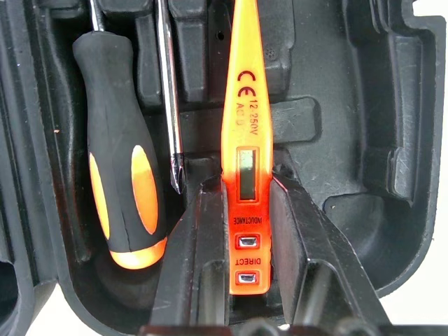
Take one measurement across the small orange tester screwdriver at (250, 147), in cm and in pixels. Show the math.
Actual size: about 1.7 cm
Edge pixels: (220, 147), (273, 147)
Size in the image = 273 - 220 = 53 px
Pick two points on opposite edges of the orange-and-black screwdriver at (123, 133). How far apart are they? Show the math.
Actual size: about 2.0 cm
Edge pixels: (87, 139), (148, 129)
Size in the image = sqrt((148 - 87)^2 + (139 - 129)^2) = 62 px
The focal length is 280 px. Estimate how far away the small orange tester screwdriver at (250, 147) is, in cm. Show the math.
Distance from the camera = focal length * actual size / size in the image = 280 * 1.7 / 53 = 9.0 cm
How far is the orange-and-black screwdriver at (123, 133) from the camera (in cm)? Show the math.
Distance from the camera = focal length * actual size / size in the image = 280 * 2.0 / 62 = 9.0 cm
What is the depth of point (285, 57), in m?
0.097
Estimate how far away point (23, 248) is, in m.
0.090
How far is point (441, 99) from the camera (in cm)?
9.8
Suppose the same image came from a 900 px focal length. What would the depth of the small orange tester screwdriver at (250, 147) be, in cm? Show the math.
Distance from the camera = focal length * actual size / size in the image = 900 * 1.7 / 53 = 28.9 cm
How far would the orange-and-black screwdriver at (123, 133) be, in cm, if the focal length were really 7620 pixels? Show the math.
Distance from the camera = focal length * actual size / size in the image = 7620 * 2.0 / 62 = 245.8 cm
